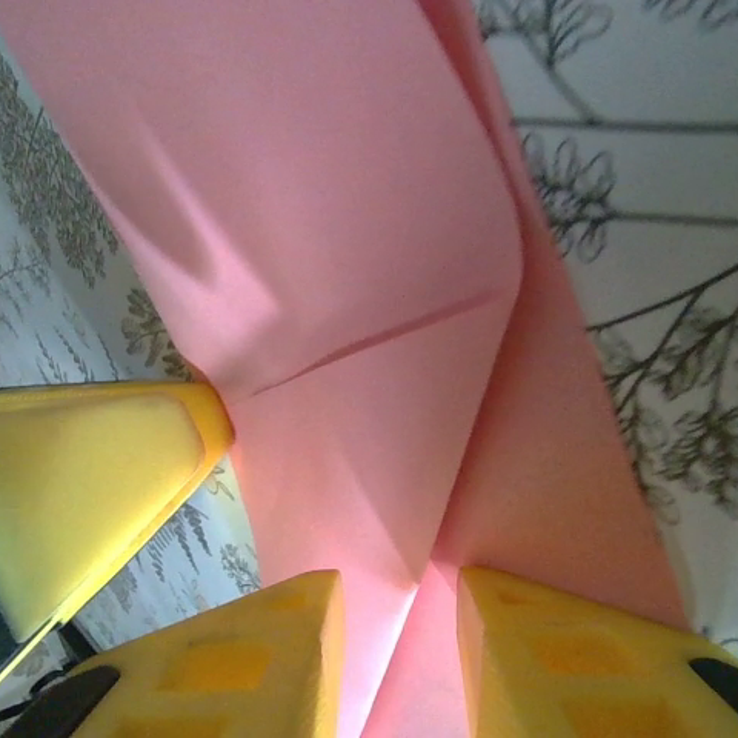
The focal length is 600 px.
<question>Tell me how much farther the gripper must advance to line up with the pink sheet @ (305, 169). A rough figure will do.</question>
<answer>21 mm</answer>
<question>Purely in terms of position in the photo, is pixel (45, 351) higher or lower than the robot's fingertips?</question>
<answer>higher</answer>
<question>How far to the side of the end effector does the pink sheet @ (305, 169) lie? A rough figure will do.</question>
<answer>14 mm left</answer>
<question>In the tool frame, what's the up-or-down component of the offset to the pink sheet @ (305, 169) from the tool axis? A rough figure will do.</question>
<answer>61 mm up</answer>
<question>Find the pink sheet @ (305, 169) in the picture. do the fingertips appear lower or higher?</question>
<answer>lower</answer>
